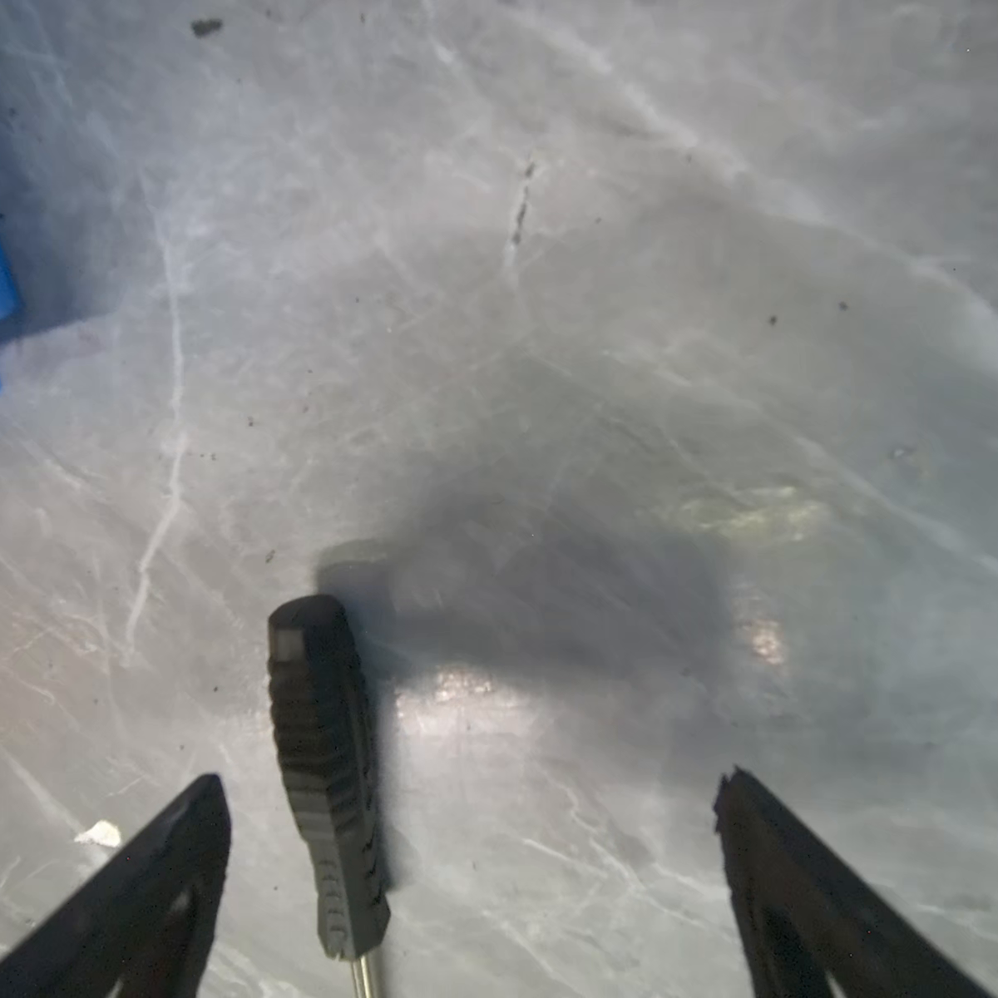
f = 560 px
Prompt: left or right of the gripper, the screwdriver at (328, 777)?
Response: left

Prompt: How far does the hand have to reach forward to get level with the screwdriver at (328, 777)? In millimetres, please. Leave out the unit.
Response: 14

